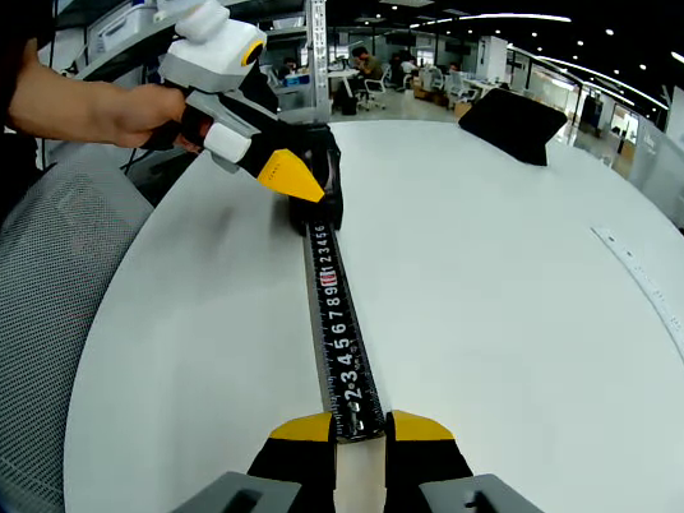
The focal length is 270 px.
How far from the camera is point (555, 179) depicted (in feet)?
1.174

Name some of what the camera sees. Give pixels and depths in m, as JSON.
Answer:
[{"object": "case", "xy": [322, 171], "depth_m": 0.233}, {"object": "blade", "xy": [334, 324], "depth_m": 0.152}]

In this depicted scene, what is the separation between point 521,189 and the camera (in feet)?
1.041

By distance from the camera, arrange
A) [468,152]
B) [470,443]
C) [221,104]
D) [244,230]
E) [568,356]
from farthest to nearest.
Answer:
1. [468,152]
2. [244,230]
3. [221,104]
4. [568,356]
5. [470,443]

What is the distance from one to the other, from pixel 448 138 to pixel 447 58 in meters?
6.335

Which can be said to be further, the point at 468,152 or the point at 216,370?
the point at 468,152

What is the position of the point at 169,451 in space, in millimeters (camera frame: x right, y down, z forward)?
(-109, 113, 106)

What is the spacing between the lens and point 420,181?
12.95 inches

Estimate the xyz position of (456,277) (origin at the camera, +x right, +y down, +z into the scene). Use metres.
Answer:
(0.089, 0.016, 0.198)

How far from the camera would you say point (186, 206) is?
33.7 centimetres

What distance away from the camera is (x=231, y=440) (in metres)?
0.116

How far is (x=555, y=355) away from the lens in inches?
5.26

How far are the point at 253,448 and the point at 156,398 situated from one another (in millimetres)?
81

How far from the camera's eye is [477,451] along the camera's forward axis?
101 mm

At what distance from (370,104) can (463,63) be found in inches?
111.80

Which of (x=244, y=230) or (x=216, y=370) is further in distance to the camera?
(x=244, y=230)

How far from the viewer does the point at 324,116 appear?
1.180 m
